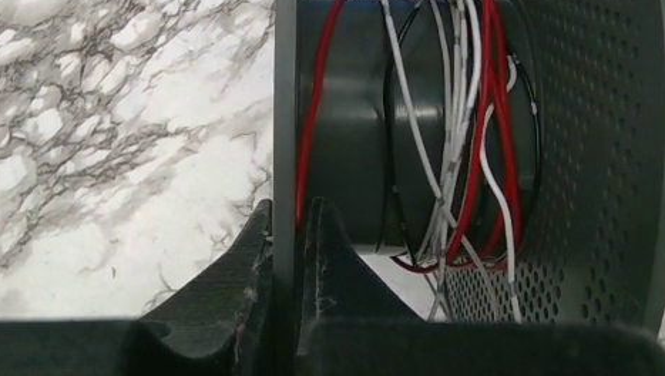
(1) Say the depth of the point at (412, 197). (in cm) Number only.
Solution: 15.9
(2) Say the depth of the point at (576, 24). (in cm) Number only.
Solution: 13.3
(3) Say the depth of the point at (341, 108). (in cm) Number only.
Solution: 15.5
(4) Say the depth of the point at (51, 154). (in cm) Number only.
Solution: 42.1
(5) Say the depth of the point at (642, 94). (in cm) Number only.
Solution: 10.9
